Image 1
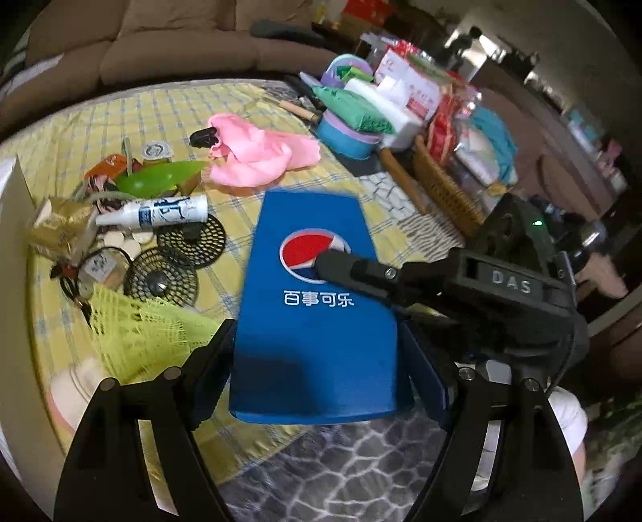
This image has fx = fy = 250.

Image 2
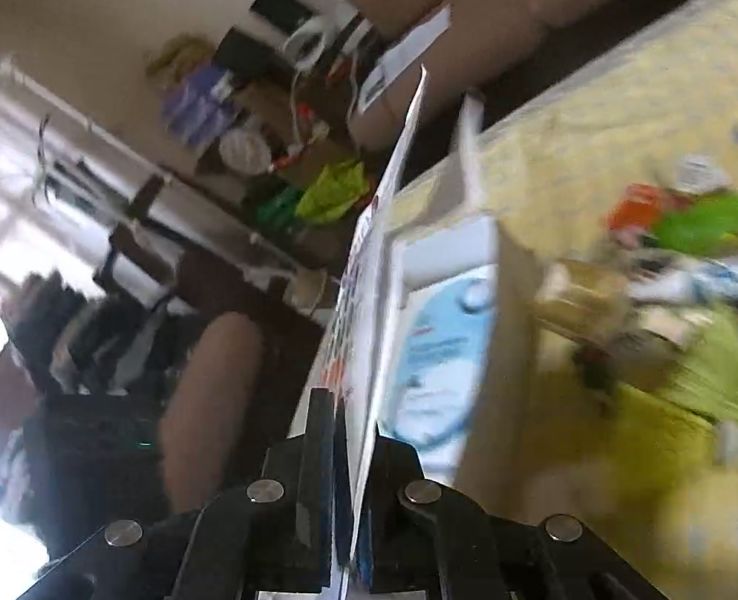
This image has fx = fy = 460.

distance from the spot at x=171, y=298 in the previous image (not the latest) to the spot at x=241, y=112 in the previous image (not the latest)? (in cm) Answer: 31.5
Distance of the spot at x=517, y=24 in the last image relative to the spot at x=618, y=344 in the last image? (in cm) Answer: 85.2
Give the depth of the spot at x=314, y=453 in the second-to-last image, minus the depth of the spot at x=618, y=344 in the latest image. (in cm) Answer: -12.5
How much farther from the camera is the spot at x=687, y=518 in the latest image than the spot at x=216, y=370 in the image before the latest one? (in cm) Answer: 10.3
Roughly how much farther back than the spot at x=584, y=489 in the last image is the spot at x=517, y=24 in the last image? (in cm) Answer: 58.2
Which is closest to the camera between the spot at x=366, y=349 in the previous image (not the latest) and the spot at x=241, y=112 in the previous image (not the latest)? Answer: spot at x=366, y=349 in the previous image (not the latest)
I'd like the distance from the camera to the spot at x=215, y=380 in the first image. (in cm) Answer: 7.8
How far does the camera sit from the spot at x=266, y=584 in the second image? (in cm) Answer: 6.7
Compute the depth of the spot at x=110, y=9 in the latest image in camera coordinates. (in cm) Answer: 162.2
